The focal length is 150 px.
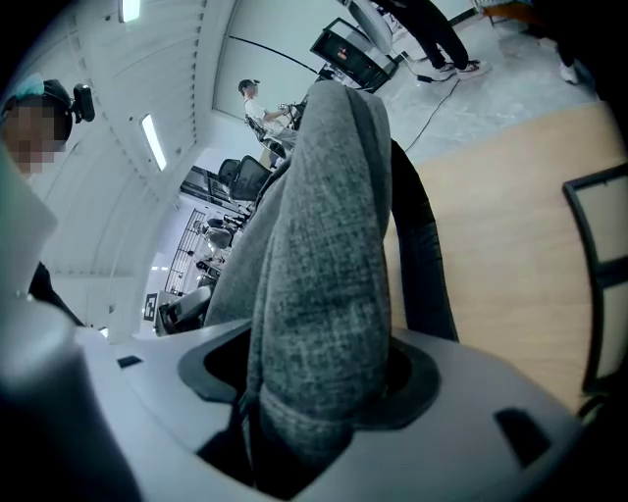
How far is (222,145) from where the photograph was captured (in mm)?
2924

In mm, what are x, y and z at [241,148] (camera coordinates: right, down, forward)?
(-1669, -2465, 3012)

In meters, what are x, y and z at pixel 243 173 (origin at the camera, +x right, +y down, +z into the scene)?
(-0.696, -0.802, 1.374)

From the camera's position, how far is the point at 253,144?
2897mm

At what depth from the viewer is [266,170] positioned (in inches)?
59.37

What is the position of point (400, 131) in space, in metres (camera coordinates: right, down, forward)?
(0.650, -0.851, 0.804)

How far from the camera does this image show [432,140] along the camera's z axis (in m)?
0.579

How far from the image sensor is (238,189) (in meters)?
1.446

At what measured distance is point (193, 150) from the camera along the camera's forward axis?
2.695 m

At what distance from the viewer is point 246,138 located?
2.738 meters

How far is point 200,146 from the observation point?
2827mm

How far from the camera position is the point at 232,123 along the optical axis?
7.701 ft
